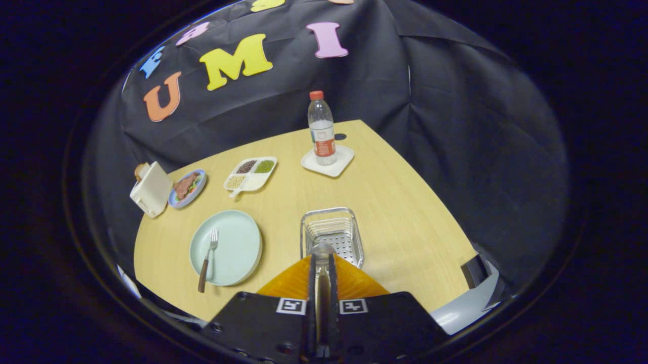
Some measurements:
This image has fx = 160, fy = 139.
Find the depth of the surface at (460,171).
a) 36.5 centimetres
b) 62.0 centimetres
b) 62.0 centimetres
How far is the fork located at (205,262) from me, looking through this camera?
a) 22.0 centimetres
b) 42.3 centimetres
a) 22.0 centimetres
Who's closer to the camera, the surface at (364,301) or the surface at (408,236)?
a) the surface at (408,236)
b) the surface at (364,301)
b) the surface at (364,301)
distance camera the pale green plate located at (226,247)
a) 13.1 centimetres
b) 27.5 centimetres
b) 27.5 centimetres
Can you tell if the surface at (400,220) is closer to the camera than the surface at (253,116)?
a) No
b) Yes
b) Yes
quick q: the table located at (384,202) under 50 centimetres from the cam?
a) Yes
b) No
a) Yes
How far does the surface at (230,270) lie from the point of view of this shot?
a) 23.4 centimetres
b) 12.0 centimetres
a) 23.4 centimetres
